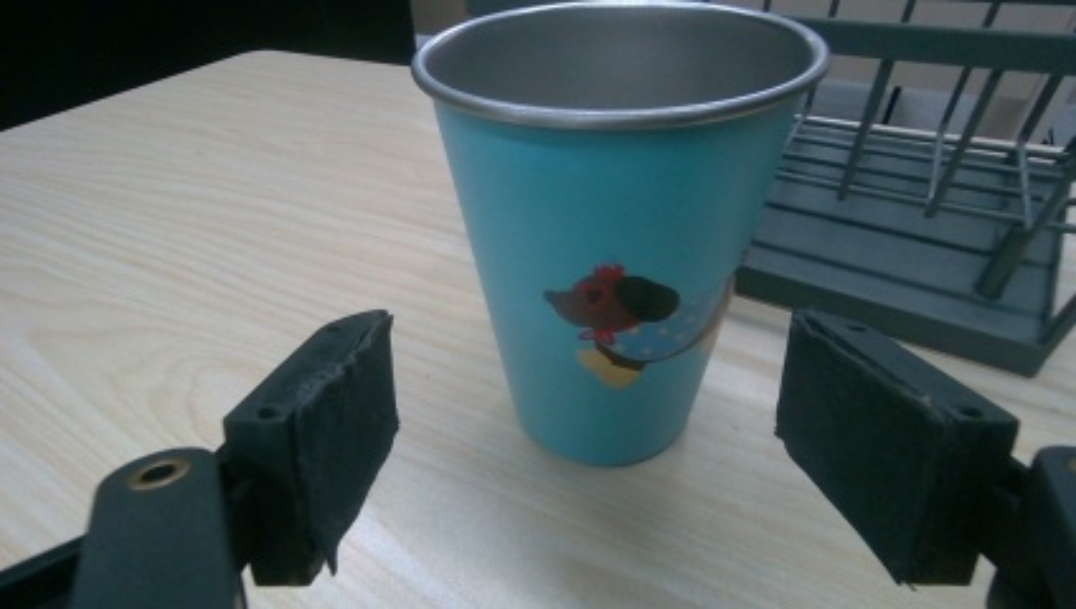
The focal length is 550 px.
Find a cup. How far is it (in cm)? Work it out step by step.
Pixel: (625, 265)
Edges: (445, 147), (738, 262)
Size in pixels = √((738 − 445)² + (262 − 147)²) = 315 px
True size ≈ 6.9 cm
Distance from the camera = focal length × true size ÷ size in pixels = 550 × 6.9 ÷ 315 = 12.0 cm
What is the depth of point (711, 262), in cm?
12.0
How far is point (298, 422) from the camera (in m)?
0.07
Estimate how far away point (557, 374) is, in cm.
14.3
